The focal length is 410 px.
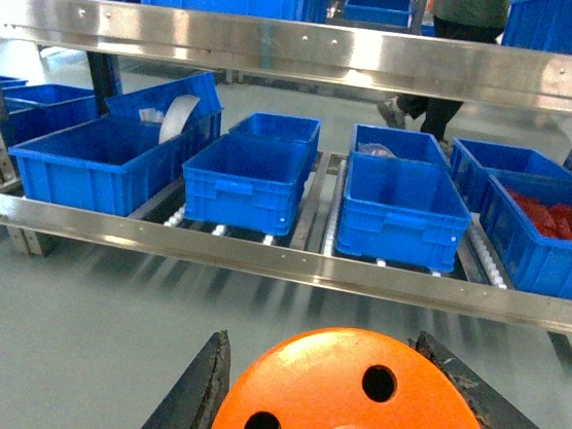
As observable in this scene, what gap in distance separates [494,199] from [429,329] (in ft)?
1.610

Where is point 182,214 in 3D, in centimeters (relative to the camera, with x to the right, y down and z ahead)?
(-32.6, 0.1, 128.4)

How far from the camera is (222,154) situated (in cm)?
150.6

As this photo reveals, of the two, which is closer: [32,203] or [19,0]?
[19,0]

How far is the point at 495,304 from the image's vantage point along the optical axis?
107.1 centimetres

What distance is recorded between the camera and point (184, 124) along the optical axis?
152.9 cm

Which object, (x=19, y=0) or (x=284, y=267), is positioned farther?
(x=284, y=267)

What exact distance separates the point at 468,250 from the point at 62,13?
123.5cm

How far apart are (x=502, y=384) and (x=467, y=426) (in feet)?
4.652

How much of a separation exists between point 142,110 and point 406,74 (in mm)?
1124

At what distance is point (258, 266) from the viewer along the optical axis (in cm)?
114.2

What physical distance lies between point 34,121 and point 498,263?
1.731 m

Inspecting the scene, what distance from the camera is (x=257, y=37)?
31.76 inches

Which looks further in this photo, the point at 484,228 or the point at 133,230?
the point at 484,228

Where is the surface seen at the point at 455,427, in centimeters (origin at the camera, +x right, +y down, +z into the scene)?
(3.0, 3.8, 7.2)

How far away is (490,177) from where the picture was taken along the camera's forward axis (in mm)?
1415

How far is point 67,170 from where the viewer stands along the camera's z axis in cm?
113.9

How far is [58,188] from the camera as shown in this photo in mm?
1180

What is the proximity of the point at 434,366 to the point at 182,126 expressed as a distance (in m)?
1.491

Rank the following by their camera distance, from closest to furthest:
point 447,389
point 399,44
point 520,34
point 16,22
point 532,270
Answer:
point 447,389 < point 399,44 < point 16,22 < point 532,270 < point 520,34

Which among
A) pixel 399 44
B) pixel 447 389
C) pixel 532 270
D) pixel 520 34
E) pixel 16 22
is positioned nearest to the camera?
pixel 447 389

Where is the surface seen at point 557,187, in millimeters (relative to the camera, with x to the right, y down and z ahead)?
(932, -92, 1434)

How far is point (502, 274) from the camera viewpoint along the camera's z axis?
1180 millimetres
